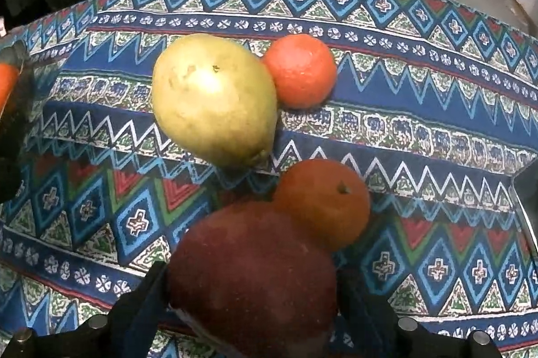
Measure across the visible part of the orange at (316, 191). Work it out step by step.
Actual span: about 4.6 cm
Edges: (288, 168), (364, 230)
Span in pixels = sqrt((364 - 288)^2 + (230 - 168)^2) = 98 px
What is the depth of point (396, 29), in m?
0.174
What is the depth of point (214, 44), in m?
0.117
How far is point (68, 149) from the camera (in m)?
0.161
